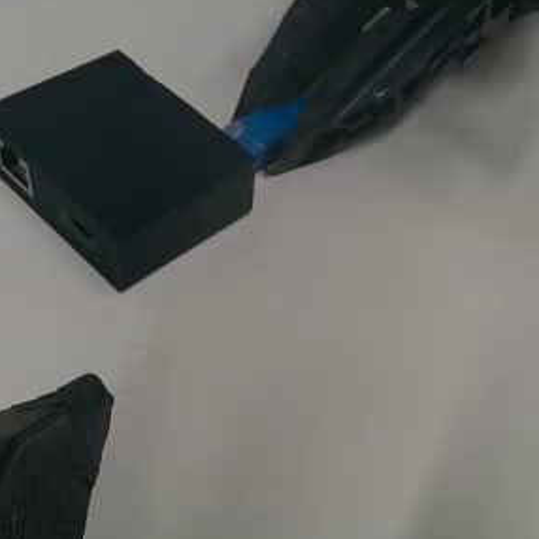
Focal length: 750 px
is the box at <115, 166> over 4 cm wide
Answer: yes
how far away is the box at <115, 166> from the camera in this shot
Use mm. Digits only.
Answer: 175
